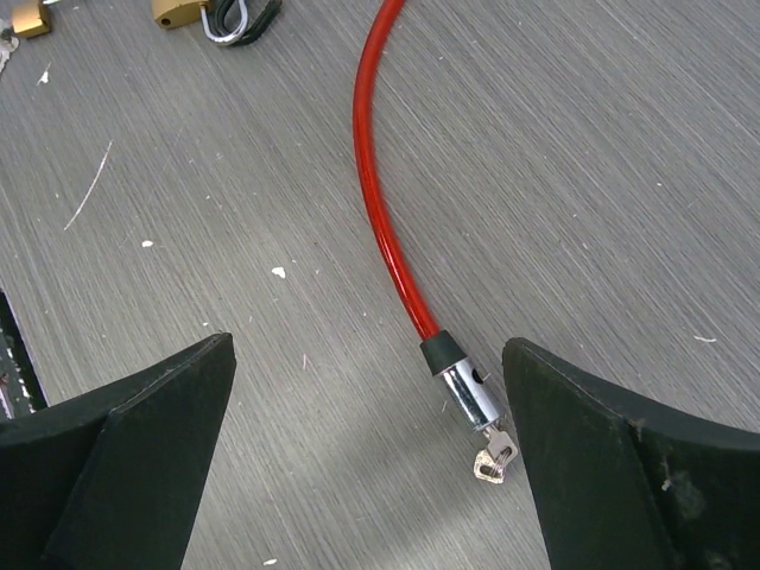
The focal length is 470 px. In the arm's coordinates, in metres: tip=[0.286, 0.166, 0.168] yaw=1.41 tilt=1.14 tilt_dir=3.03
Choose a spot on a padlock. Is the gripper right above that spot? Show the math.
Padlock: at (30, 26)
Spot straight below the gripper: (395, 380)
Offset right in the picture: about -0.305 m
Offset up in the picture: about 0.296 m
Picture right, in the arm's axes = (cos(yaw), sin(yaw)) = (cos(1.41), sin(1.41)) = (0.160, 0.987)
Picture up, in the arm's axes = (-sin(yaw), cos(yaw)) = (-0.987, 0.160)
Move = offset right * picture right + offset up * picture up = -0.305 * (0.160, 0.987) + 0.296 * (-0.987, 0.160) = (-0.341, -0.254) m
New position = tip + move = (0.286, 0.166) + (-0.341, -0.254) = (-0.055, -0.088) m
Distance to move = sqrt((-0.341)^2 + (-0.254)^2) = 0.425 m
Lined up (within 0.02 m)? 0.425 >= 0.02, so no
